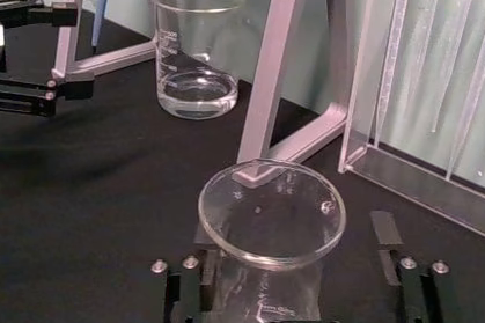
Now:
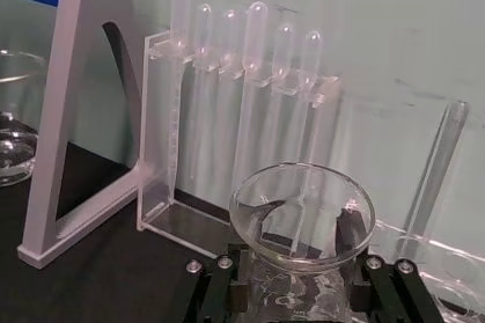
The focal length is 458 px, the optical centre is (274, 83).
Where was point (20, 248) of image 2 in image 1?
[235, 170]
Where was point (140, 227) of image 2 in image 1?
[342, 169]
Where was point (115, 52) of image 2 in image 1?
out of view
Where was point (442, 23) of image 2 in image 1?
out of view
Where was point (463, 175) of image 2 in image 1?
out of view
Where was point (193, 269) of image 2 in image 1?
on the gripper
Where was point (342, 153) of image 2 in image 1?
out of view
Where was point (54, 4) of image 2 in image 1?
out of view
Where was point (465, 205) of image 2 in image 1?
out of view
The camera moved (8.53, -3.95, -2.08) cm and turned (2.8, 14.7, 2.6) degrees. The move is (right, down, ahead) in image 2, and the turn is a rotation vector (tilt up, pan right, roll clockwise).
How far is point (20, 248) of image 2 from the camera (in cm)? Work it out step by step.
In image 1: (235, 170)
Lens distortion: small
With the camera's turn undone = (235, 170) rotated by (-2.8, -14.7, -2.6) degrees = (115, 204)
Parallax in x = 115 - 20 = 95 px
Pixels from centre = 115 - 274 = -159 px
Depth = (focal length · move right - pixels from centre · move ahead) / parallax = (458 · 8.53 - (-159) · (-2.08)) / 95 = (3906.74 - 330.72) / 95 = 3576.02 / 95 = 37.6 cm
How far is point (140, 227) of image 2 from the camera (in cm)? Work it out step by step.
In image 1: (342, 169)
Lens distortion: small
With the camera's turn undone = (342, 169) rotated by (-2.8, -14.7, -2.6) degrees = (228, 191)
Parallax in x = 228 - 140 = 88 px
Pixels from centre = 228 - 274 = -46 px
Depth = (focal length · move right - pixels from centre · move ahead) / parallax = (458 · 8.53 - (-46) · (-2.08)) / 88 = (3906.74 - 95.68) / 88 = 3811.06 / 88 = 43.3 cm
